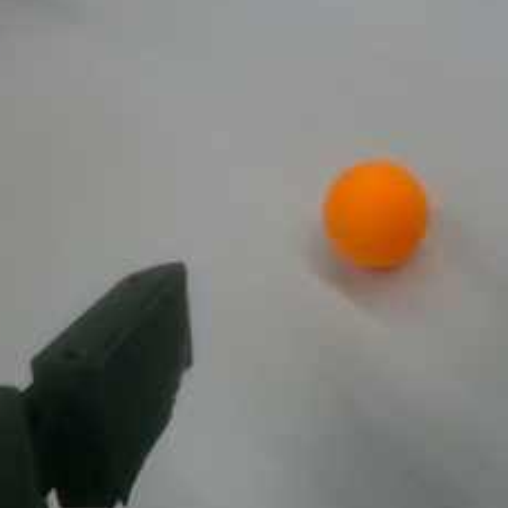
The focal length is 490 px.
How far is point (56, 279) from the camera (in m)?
0.20
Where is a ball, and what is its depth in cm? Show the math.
Position in the image: (375, 215)
Edge pixels: (376, 161), (376, 270)
Span in the image = 270 - 161 = 109 px
Real span ~ 4.1 cm
Distance from the camera = focal length * real span / span in the image = 490 * 4.1 / 109 = 18.4 cm
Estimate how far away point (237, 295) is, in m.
0.20
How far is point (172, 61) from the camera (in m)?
0.28
